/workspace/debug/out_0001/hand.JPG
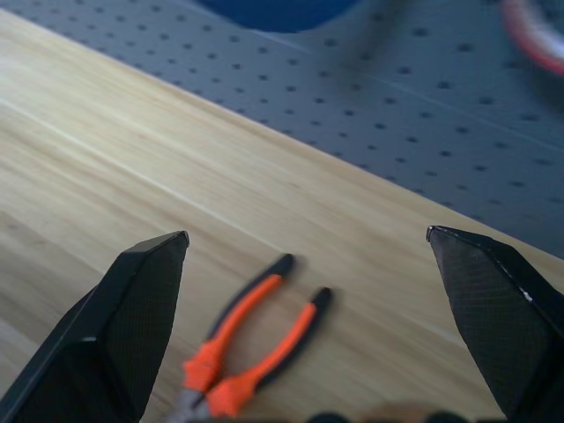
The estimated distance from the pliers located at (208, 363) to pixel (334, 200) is 16.6cm.
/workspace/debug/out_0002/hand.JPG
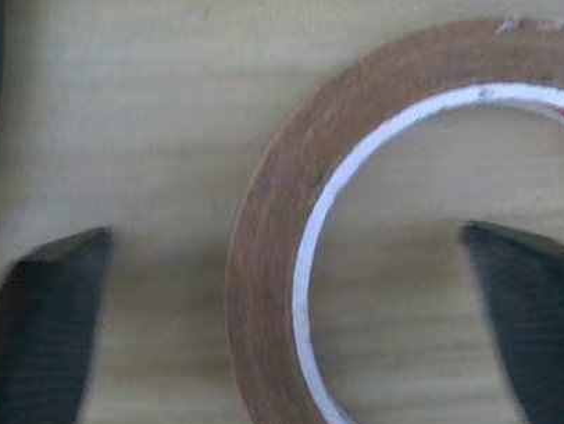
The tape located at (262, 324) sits 10.5cm from the camera.
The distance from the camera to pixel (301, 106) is 10.8cm.
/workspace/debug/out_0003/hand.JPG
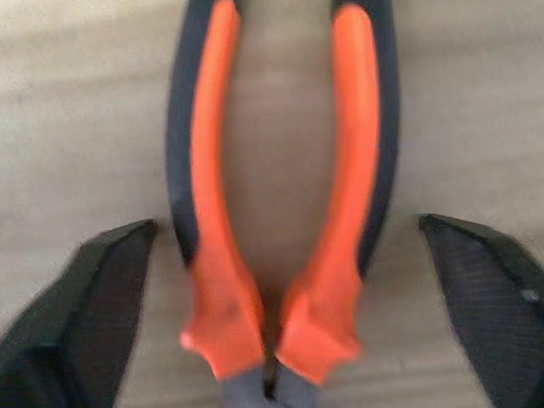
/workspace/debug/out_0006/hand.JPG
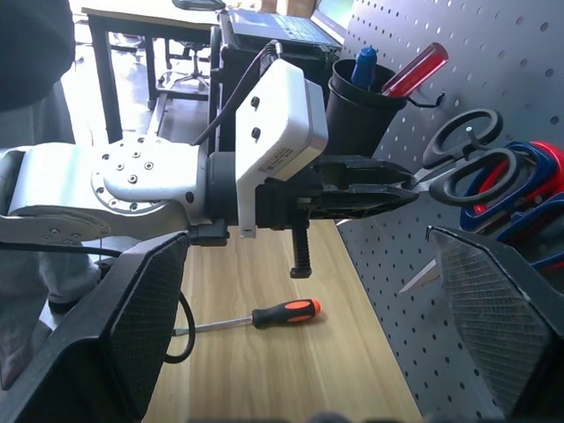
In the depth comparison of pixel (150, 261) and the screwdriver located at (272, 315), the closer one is pixel (150, 261).
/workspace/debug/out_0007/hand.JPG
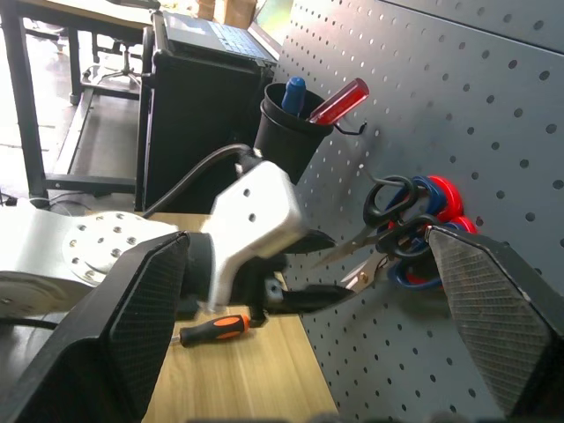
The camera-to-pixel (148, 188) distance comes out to 89.0cm.
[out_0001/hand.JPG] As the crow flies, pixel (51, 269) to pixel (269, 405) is 19.2cm.
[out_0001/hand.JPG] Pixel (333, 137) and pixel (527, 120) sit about 14.2cm from each other.
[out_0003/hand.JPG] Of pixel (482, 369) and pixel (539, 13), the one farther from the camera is pixel (539, 13).
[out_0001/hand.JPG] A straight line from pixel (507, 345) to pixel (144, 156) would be 30.9cm long.
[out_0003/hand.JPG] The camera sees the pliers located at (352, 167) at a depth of 9.2cm.
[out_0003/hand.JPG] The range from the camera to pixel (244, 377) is 9.7cm.
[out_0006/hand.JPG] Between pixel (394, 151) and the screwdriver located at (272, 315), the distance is 26.7cm.
